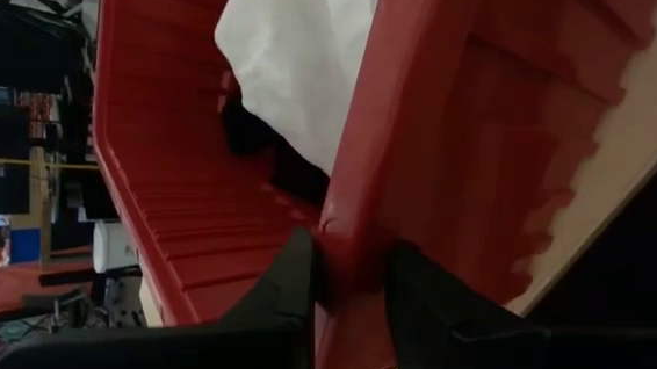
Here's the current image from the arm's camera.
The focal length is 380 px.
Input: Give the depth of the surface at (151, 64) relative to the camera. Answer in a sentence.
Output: Seen from the camera, the surface at (151, 64) lies at a depth of 313 millimeters.
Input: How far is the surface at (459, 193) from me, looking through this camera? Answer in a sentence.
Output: The z-distance from the camera to the surface at (459, 193) is 116 millimeters.
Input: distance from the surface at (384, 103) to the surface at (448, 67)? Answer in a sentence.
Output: Measured point to point, the surface at (384, 103) and the surface at (448, 67) are 17 millimeters apart.
